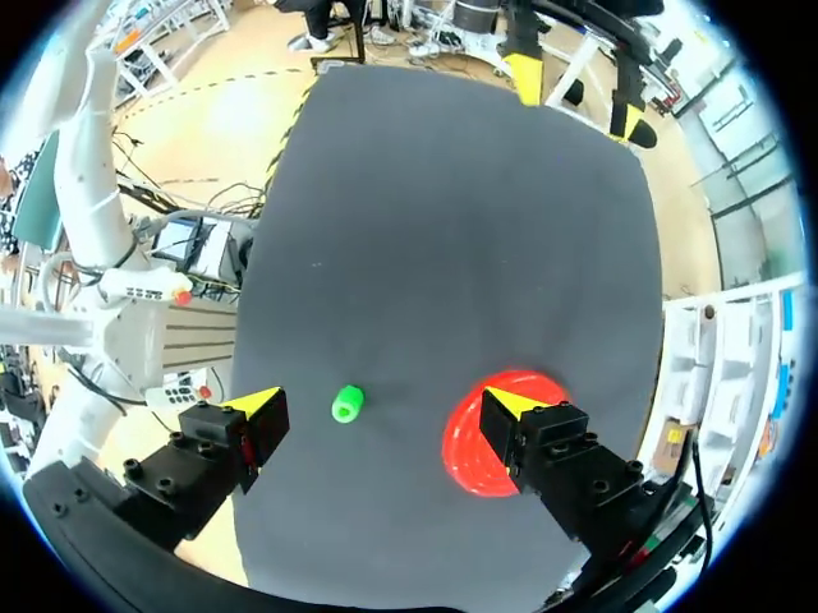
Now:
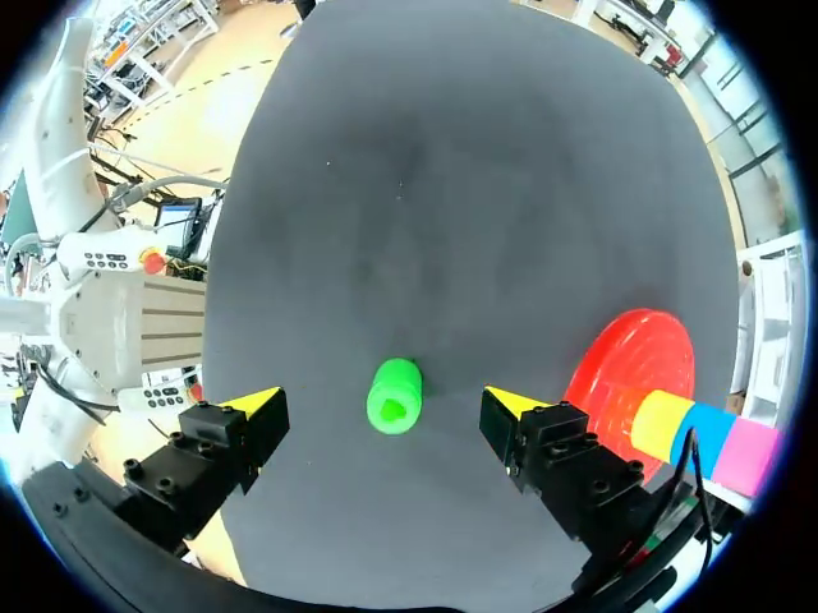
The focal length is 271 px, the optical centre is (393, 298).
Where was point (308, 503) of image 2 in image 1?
[299, 467]
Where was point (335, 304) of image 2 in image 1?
[324, 353]
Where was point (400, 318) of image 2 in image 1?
[359, 364]
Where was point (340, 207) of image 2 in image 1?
[329, 297]
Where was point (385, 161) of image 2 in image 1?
[357, 269]
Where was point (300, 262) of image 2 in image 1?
[305, 327]
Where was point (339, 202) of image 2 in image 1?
[329, 293]
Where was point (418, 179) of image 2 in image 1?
[376, 283]
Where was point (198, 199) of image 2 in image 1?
[200, 217]
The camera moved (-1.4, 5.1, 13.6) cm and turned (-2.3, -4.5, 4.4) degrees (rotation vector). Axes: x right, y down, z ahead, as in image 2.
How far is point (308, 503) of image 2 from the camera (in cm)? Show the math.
Same point in image 1: (299, 467)
Lens distortion: too large to triangulate
Depth by eye ≈ 15.5 cm
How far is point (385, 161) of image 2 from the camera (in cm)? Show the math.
Same point in image 1: (357, 269)
Lens distortion: too large to triangulate
Depth by eye ≈ 16.9 cm
